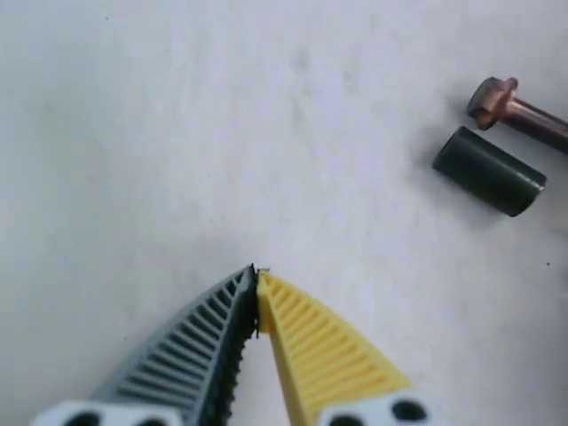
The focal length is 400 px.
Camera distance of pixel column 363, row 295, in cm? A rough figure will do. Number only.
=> 15
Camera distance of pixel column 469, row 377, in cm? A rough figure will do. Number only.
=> 14
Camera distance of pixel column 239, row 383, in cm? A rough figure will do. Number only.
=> 14
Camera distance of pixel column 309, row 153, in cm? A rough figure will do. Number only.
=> 16
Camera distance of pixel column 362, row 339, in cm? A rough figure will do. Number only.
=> 10
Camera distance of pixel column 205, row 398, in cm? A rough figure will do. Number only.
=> 8
